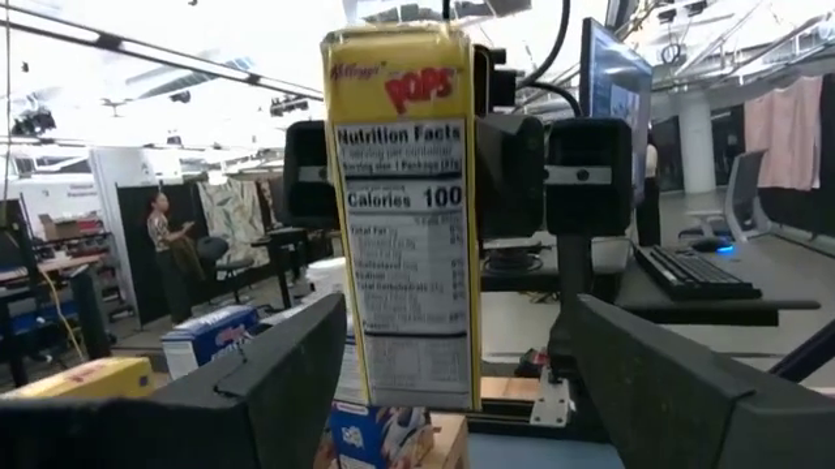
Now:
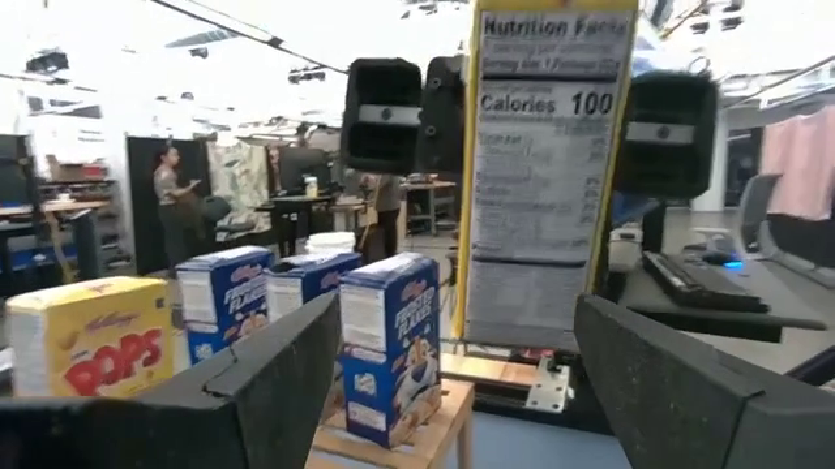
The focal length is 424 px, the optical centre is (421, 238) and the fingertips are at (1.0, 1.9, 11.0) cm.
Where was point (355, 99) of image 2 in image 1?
[293, 162]
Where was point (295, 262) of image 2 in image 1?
[275, 322]
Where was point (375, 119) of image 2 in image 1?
[313, 178]
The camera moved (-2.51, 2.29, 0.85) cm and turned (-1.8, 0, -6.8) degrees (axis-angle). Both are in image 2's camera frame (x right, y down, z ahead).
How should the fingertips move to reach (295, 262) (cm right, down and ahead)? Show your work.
In image 1: (275, 322)
Lens distortion: small
Corrected for the turn = (275, 322) rotated by (1.8, 0, 6.8) degrees = (268, 291)
Disparity in y = 291 - 262 = 29 px
Pixels from centre = 291 - 238 = 53 px
Depth = (focal length * move down - pixels from centre * move ahead) / disparity = (424 * 2.29 - 53 * 0.85) / 29 = (970.96 - 45.05) / 29 = 925.91 / 29 = 31.9 cm
Right of the camera = (x - centre x) * depth / focal length = (295 - 421) * 31.9 / 424 = -9.5 cm
Down from the camera = (y - centre y) * depth / focal length = (262 - 238) * 31.9 / 424 = 1.8 cm
From the fingertips = (right, down, depth) - fingertips = (-9.5, 1.8, 31.9) - (1.0, 1.9, 11.0) = (-10.5, -0.1, 20.9) cm
Is that point where the fingertips would close? no
